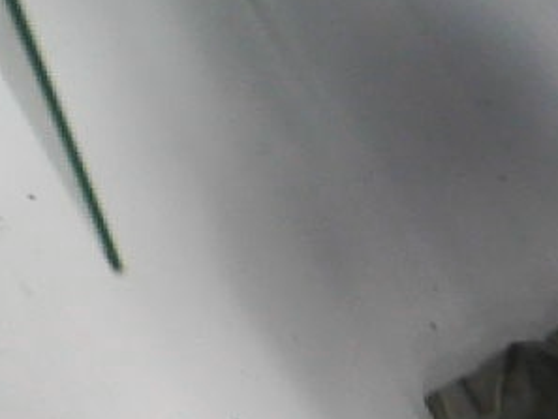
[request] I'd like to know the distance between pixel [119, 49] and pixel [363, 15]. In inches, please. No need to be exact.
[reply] 3 inches
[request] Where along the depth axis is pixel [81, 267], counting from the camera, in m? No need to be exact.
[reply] 0.28 metres
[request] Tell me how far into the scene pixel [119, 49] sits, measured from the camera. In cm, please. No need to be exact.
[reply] 31 centimetres
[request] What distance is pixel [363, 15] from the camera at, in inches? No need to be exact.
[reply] 13 inches
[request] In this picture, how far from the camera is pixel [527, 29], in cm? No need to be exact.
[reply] 32 centimetres
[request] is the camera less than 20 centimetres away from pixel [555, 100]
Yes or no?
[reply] no
